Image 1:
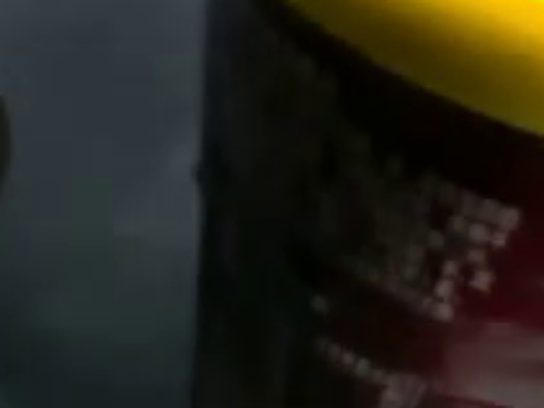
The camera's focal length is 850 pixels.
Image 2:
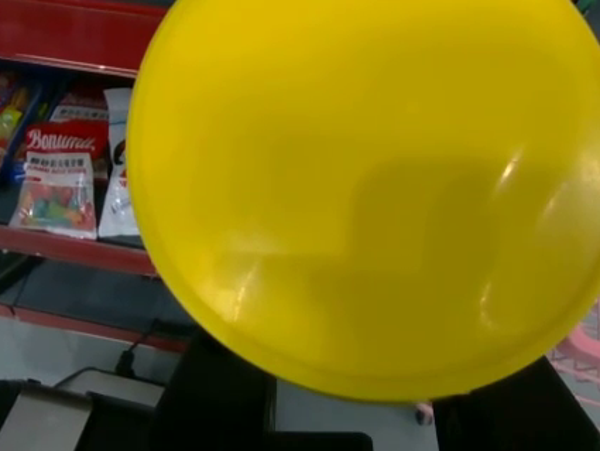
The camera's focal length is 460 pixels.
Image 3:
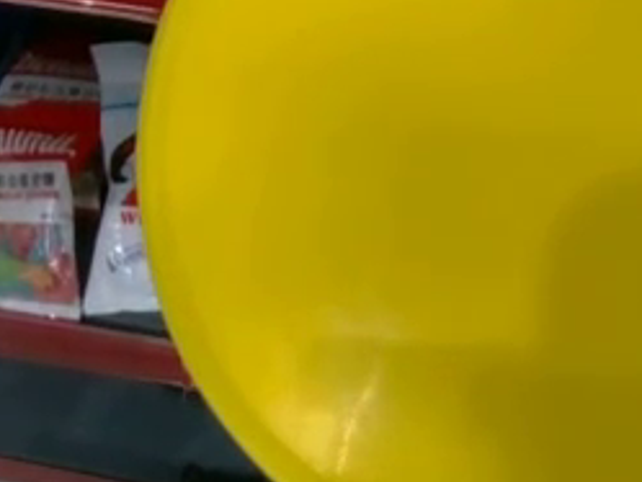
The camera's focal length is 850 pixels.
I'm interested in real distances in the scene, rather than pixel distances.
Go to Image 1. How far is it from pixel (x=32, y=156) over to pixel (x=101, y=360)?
87mm
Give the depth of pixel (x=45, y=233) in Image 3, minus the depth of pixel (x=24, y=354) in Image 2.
-365mm
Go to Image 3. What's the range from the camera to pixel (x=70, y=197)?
700mm
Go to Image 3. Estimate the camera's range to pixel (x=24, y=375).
1149mm
